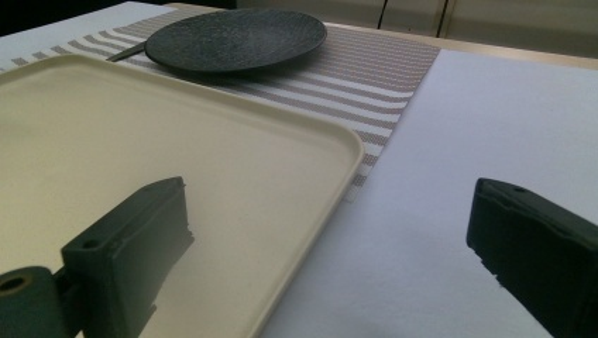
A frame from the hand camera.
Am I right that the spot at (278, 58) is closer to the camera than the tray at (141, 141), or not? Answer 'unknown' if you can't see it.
nope

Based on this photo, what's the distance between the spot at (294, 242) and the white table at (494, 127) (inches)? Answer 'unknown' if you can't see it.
Best guess: 7.5 inches.

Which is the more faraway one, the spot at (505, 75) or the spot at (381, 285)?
The spot at (505, 75) is further.

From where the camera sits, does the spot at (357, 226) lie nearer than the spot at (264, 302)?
nope

